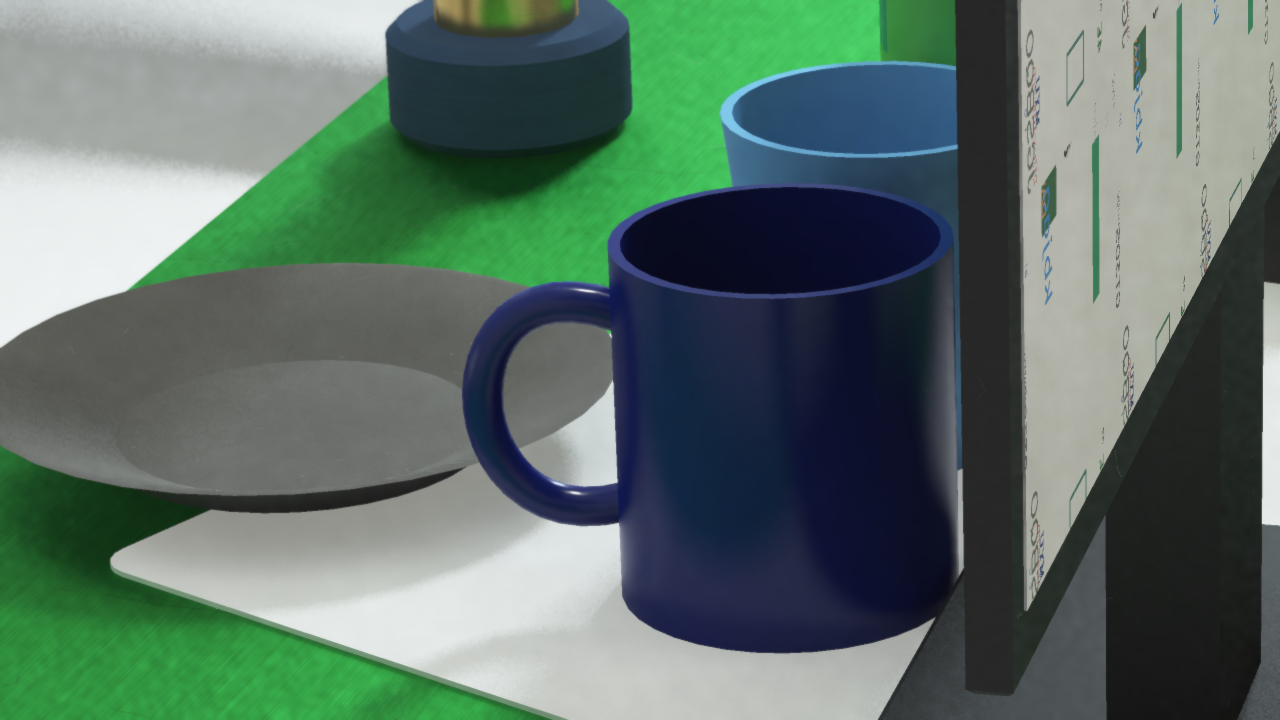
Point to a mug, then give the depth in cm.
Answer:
(761, 414), 116.0 cm

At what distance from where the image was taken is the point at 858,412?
116.3 cm

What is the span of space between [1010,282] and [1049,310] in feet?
0.102

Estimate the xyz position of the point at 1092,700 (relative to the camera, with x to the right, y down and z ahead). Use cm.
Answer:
(10.2, 7.7, 112.6)

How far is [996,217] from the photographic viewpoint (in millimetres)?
790

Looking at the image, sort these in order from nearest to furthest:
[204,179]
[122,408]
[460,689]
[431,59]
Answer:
[460,689]
[122,408]
[431,59]
[204,179]

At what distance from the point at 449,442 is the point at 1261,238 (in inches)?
11.00

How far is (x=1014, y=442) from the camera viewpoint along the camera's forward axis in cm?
80.7

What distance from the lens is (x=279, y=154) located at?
382.8 cm

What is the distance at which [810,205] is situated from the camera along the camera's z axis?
1224mm

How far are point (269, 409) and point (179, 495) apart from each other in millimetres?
68

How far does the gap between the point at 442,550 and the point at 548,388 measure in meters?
0.082

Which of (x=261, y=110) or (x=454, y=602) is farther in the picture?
(x=261, y=110)

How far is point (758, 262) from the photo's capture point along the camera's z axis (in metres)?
1.230

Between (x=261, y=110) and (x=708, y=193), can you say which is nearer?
(x=708, y=193)

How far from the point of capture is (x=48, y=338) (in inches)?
53.17

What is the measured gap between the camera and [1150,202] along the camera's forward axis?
2.983ft

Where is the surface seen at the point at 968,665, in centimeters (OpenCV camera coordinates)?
(5.4, 5.0, 82.0)
